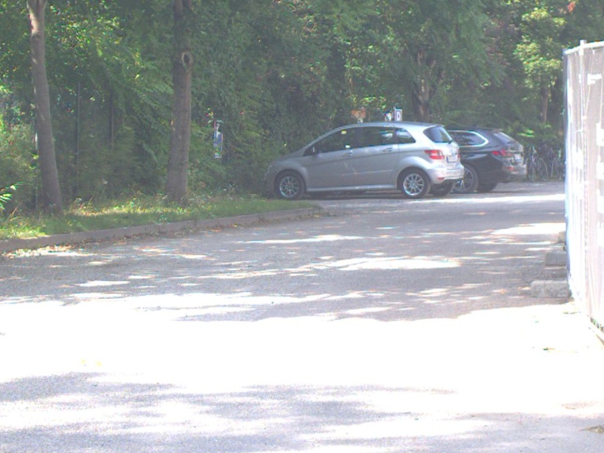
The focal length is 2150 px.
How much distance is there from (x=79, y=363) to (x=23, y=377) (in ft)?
2.61

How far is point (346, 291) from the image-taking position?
18880 millimetres

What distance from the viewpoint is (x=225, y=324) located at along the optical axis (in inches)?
646

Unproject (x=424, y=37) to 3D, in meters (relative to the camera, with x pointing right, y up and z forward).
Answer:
(3.19, 4.87, 55.87)

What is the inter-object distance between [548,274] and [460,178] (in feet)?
79.2

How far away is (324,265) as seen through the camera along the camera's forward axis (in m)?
21.6

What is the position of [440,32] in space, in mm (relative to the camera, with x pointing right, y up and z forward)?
(3565, 4929, 55084)

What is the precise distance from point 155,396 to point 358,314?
4764 millimetres

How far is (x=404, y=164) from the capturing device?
145 feet

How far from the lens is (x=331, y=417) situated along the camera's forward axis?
11349mm

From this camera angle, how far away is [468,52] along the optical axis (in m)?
51.3

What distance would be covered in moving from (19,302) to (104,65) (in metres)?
20.9

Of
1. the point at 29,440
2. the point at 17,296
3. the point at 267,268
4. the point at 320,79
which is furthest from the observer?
the point at 320,79

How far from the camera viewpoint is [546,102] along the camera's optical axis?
68.7 metres

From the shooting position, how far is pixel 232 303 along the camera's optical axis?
17.8 meters

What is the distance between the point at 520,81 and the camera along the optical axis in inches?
2477

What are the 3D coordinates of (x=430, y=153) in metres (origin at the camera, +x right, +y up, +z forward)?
(2.63, 1.50, 44.13)

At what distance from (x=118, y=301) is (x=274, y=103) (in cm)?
2939

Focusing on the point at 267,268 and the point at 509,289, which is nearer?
the point at 509,289

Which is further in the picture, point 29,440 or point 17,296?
point 17,296

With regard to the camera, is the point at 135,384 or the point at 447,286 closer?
the point at 135,384

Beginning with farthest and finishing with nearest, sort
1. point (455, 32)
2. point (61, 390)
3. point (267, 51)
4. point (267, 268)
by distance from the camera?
1. point (455, 32)
2. point (267, 51)
3. point (267, 268)
4. point (61, 390)

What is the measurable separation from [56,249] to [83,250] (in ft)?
1.22
